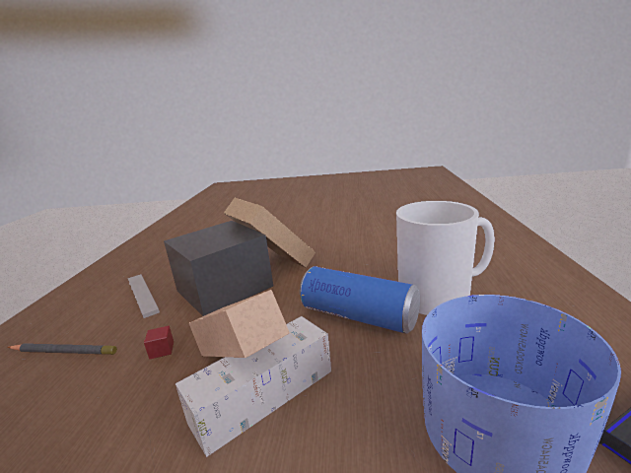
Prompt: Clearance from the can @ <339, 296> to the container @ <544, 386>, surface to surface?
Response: ~0.06 m

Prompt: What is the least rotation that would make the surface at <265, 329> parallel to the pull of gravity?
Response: ~31 deg

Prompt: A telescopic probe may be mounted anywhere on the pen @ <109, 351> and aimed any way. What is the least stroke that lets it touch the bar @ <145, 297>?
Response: ~0.06 m

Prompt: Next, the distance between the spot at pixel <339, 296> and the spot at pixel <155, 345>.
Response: ~0.21 m

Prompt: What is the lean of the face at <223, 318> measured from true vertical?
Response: ~1 deg

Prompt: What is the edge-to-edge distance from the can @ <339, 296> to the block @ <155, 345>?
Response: ~0.15 m

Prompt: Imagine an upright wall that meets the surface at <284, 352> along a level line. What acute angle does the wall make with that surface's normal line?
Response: ~1 deg

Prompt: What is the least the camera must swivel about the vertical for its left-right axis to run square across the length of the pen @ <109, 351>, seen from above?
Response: ~80 deg

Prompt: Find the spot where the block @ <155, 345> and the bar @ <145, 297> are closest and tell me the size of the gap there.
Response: ~0.07 m

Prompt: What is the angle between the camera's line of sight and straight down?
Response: ~69 deg

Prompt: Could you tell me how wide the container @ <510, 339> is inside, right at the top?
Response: ~0.11 m

